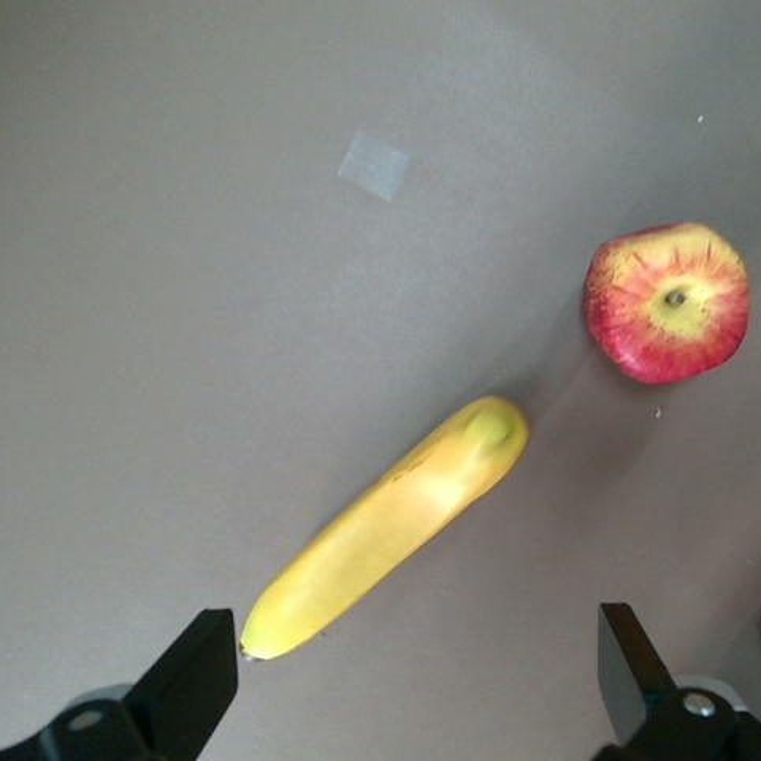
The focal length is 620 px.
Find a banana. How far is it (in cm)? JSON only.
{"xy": [384, 531], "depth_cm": 28.8}
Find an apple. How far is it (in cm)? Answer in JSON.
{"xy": [666, 302], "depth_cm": 25.3}
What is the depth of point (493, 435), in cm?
26.7
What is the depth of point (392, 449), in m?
0.324
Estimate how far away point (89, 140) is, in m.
0.306
